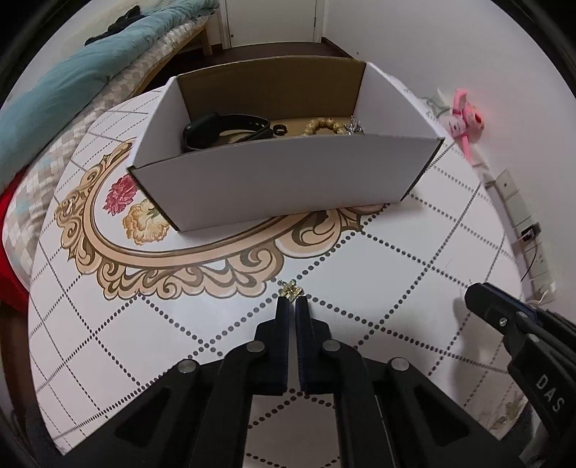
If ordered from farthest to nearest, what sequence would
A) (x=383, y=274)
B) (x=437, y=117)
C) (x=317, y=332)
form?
(x=437, y=117)
(x=383, y=274)
(x=317, y=332)

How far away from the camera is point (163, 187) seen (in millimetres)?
101

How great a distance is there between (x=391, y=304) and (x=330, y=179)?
88mm

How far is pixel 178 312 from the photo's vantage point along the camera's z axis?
124mm

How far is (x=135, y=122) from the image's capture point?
0.209 m

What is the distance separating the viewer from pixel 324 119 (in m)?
0.186

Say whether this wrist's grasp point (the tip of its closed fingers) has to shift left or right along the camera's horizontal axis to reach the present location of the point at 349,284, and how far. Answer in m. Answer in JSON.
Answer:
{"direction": "right", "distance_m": 0.038}

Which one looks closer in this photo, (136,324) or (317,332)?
(317,332)

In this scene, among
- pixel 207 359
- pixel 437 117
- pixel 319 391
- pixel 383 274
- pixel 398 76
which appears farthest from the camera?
pixel 398 76

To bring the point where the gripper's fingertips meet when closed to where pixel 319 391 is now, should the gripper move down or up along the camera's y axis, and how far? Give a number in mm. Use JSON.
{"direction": "down", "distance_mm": 17}

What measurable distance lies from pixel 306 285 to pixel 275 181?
0.064 metres

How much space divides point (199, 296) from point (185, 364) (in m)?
0.070

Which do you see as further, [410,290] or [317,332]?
[410,290]

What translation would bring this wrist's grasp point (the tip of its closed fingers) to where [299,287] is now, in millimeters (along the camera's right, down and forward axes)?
(6, -9, 3)

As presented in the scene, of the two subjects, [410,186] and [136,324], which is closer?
[136,324]

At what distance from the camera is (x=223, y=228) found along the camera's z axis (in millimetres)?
148

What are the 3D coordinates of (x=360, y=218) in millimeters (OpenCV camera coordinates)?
(51, -19, 155)

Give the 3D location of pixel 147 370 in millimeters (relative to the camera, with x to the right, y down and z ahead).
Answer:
(-95, 84, 106)

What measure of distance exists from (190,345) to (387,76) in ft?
0.801

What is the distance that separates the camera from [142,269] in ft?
0.441

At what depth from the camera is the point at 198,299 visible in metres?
0.128

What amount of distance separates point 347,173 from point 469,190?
0.553 ft

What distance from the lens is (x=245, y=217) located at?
0.146m

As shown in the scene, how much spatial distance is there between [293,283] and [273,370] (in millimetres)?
70

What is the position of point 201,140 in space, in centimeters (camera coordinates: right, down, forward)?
(-7.4, -8.6, 15.8)

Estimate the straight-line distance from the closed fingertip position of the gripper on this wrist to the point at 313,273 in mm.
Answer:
24

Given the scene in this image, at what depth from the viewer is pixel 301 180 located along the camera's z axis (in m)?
0.120
